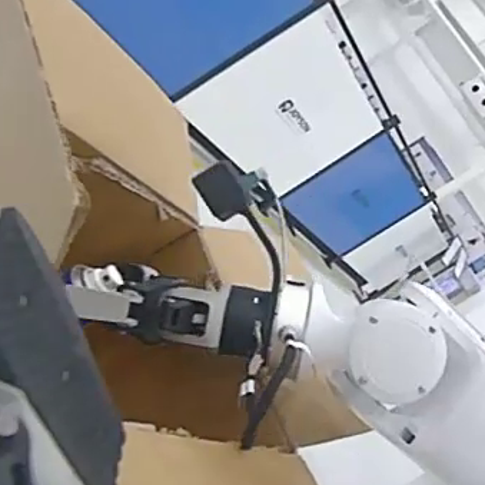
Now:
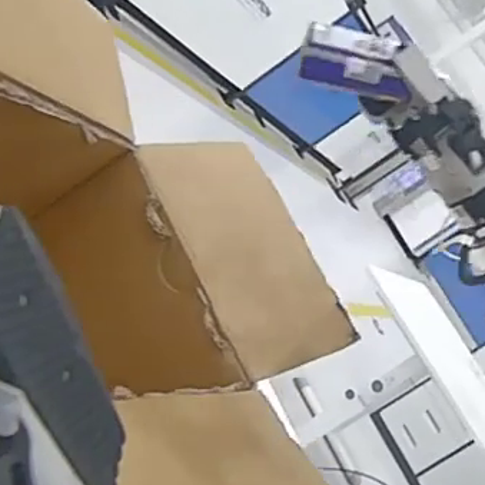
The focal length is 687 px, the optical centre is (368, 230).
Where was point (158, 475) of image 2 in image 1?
out of view
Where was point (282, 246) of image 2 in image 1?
hidden
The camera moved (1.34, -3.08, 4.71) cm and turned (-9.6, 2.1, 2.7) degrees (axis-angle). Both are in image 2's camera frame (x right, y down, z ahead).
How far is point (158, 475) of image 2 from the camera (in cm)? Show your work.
In image 1: out of view, so can't triangulate
Estimated depth: about 33.1 cm
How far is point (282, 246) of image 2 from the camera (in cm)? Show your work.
In image 1: hidden, so can't triangulate
Estimated depth: about 62.5 cm
